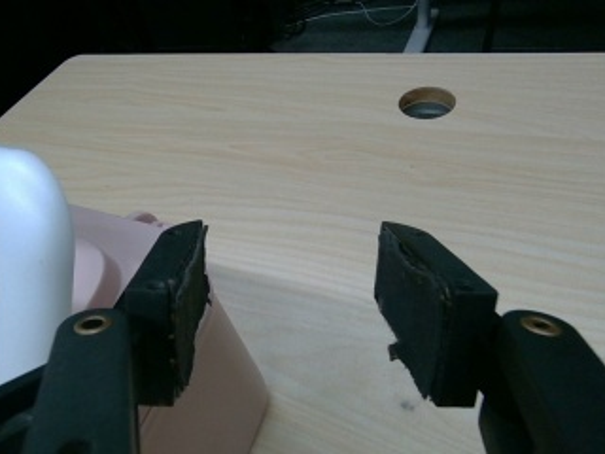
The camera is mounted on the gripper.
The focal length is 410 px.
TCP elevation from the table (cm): 16.0
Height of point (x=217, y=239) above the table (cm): 0.0
